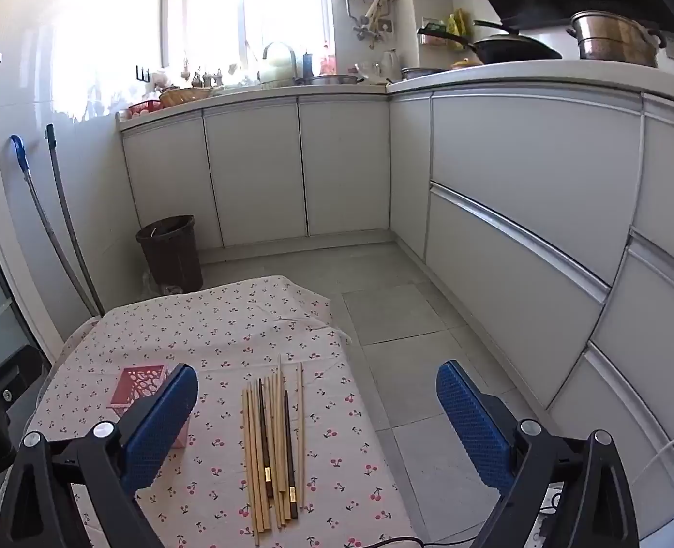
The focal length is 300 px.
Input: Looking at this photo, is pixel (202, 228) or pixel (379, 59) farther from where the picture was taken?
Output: Pixel (379, 59)
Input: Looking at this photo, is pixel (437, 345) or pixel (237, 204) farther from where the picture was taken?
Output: Pixel (237, 204)
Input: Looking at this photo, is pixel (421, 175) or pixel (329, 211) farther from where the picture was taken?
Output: Pixel (329, 211)
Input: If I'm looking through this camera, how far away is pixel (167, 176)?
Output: 1.12 metres
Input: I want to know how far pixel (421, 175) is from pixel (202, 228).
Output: 0.98 metres
